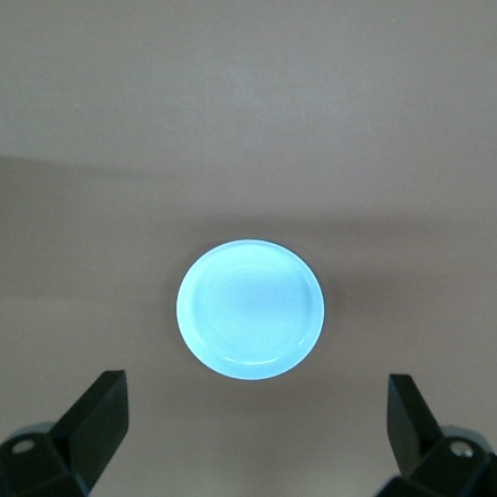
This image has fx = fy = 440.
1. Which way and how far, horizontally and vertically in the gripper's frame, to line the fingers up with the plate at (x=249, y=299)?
Left 4.0 centimetres and down 8.4 centimetres
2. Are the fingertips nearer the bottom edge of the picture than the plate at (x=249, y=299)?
Yes
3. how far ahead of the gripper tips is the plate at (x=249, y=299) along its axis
40.1 centimetres
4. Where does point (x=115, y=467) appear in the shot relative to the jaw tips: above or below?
Below
